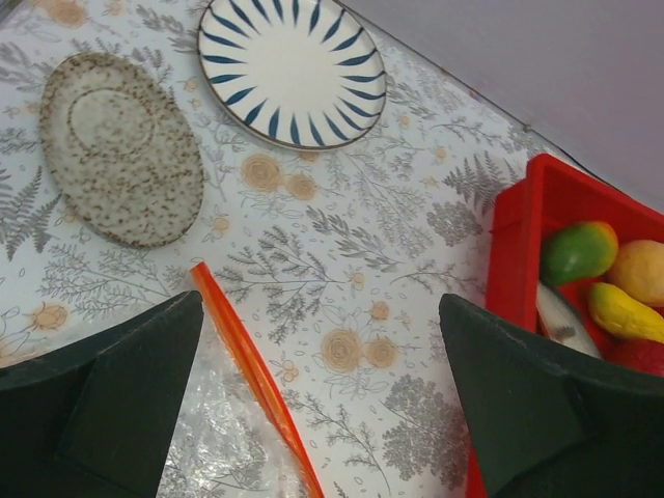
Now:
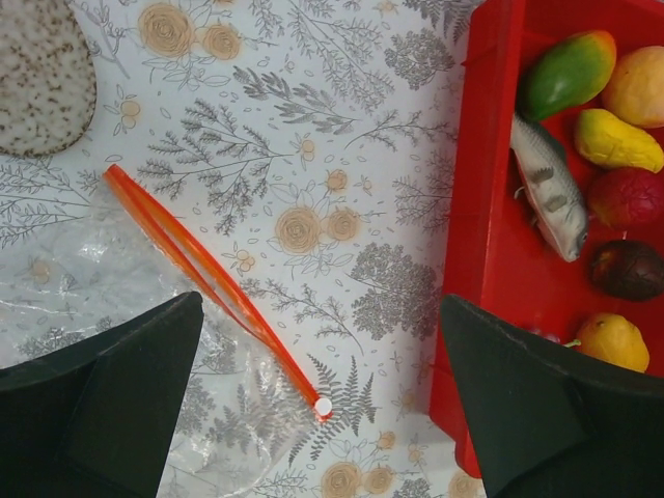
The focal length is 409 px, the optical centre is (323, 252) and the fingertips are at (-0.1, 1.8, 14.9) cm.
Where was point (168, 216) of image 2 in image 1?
[233, 315]
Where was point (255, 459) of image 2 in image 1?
out of view
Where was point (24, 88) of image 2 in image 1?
[147, 196]
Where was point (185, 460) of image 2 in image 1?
out of view
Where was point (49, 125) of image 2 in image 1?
[156, 225]
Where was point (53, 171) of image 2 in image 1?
[146, 262]
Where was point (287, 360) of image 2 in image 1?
[314, 485]
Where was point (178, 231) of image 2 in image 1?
[238, 331]
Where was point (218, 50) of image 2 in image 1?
[297, 192]
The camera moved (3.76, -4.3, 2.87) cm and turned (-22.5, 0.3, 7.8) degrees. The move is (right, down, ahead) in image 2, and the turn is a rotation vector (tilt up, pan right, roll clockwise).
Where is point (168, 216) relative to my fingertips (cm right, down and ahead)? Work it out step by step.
Same point in image 1: (233, 315)
Lens distortion: small
Without the rotation = (233, 315) rotated by (22.5, -0.3, -7.8) degrees = (228, 165)
Disparity in x = 228 - 168 = 60 px
Pixels from centre = 228 - 323 = -95 px
Depth = (focal length · move right - pixels from centre · move ahead) / disparity = (409 · 3.76 - (-95) · 2.87) / 60 = (1537.84 - (-272.65)) / 60 = 1810.49 / 60 = 30.2 cm
Right of the camera ≈ -11.6 cm
Down from the camera ≈ -2.7 cm
Offset = (right, down, depth) - fingertips = (-11.6, -2.7, 30.2) - (-0.1, 1.8, 14.9) = (-11.5, -4.5, 15.3) cm
Would the fingertips close on that exact spot? no
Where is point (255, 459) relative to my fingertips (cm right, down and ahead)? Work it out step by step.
Same point in image 1: out of view, so can't triangulate
Depth ≈ 34.7 cm
Right of the camera ≈ -5.9 cm
Down from the camera ≈ 17.7 cm
Offset = (right, down, depth) - fingertips = (-5.9, 17.7, 34.7) - (-0.1, 1.8, 14.9) = (-5.8, 15.9, 19.8) cm
Would the fingertips close on that exact spot? no
